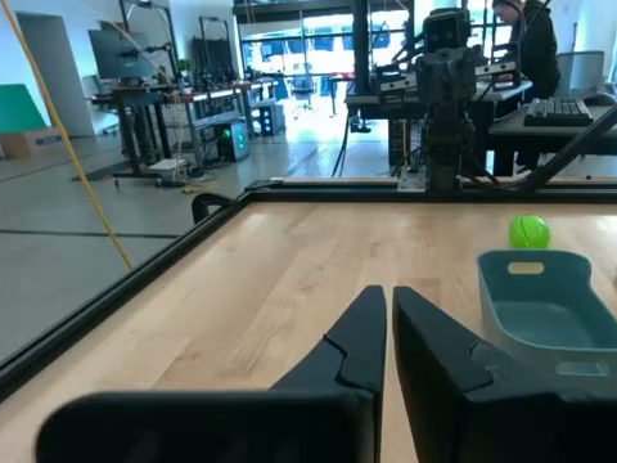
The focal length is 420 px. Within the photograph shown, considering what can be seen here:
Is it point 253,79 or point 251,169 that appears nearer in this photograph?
point 251,169

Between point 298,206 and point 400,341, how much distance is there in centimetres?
71.8

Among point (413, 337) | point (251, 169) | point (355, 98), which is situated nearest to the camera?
point (413, 337)

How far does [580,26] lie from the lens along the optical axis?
3.39 meters

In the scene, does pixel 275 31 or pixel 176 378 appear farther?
pixel 275 31

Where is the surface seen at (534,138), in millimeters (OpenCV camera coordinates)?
(583, -242, 1021)

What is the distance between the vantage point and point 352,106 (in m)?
1.30

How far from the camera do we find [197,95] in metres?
4.18

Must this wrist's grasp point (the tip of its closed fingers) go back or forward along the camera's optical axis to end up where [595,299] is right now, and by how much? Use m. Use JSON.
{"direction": "forward", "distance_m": 0.238}

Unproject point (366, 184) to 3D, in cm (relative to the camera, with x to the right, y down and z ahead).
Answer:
(11.8, -9.3, 82.6)

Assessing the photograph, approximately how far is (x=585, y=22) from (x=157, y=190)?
162.35 inches

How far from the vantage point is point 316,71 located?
4.56 m

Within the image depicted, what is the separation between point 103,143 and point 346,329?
574.4cm

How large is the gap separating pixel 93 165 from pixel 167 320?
487.0cm

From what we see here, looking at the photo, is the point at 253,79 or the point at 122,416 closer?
the point at 122,416

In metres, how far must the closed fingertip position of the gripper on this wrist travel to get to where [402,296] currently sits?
0.01

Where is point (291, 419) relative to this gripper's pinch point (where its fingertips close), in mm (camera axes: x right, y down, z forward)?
(-23, -4, -72)

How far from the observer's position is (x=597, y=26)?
3.33 metres

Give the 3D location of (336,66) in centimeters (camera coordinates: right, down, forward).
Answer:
(30.5, -177.0, 447.5)

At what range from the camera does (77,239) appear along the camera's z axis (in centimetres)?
314.6

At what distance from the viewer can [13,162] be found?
5.62 metres

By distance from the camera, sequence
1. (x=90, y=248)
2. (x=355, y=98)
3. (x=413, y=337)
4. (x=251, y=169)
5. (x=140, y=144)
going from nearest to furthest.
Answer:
(x=413, y=337), (x=355, y=98), (x=90, y=248), (x=251, y=169), (x=140, y=144)

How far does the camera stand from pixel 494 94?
107.7 cm

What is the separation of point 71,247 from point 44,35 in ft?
10.75

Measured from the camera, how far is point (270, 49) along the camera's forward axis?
4636 mm

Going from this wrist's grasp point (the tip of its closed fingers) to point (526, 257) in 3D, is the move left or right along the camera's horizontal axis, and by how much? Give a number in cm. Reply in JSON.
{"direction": "right", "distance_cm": 19.4}

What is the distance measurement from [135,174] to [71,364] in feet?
14.19
